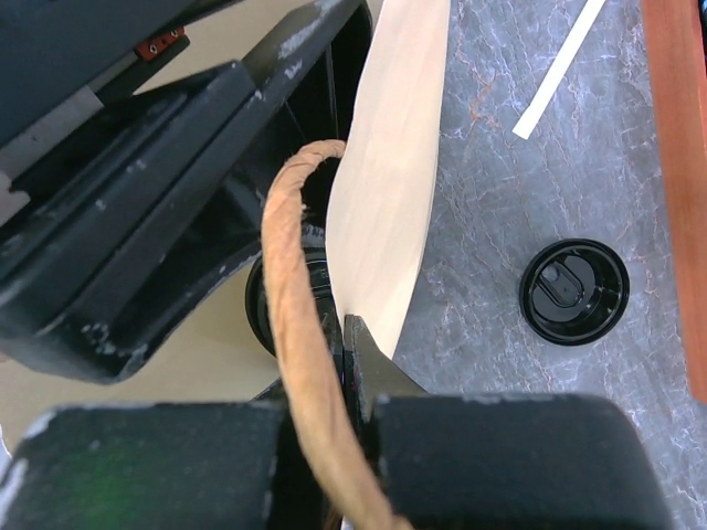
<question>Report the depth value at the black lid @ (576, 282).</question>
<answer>367 millimetres</answer>
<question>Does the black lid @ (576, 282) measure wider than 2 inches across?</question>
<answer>yes</answer>
